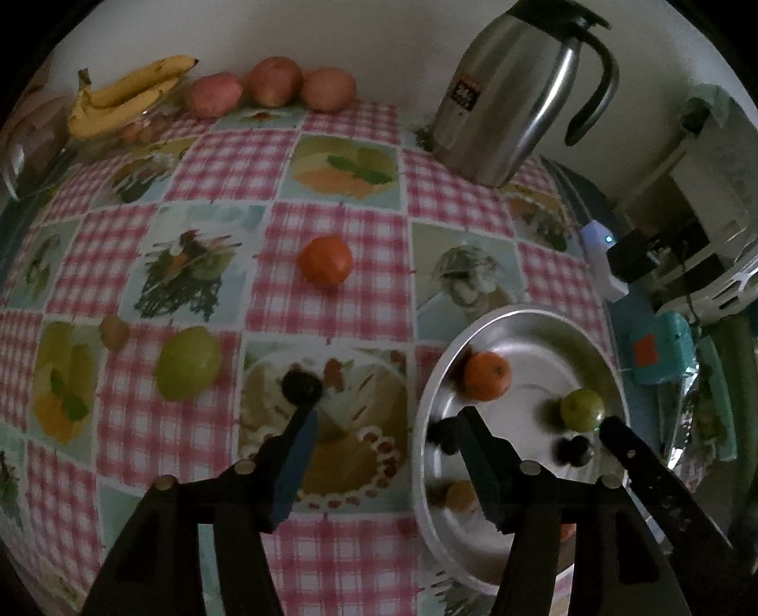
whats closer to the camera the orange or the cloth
the orange
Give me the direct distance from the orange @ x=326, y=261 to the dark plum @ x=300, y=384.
approximately 82 mm
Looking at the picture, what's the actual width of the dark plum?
approximately 26 mm
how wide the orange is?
approximately 39 mm
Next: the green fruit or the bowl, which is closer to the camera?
the green fruit
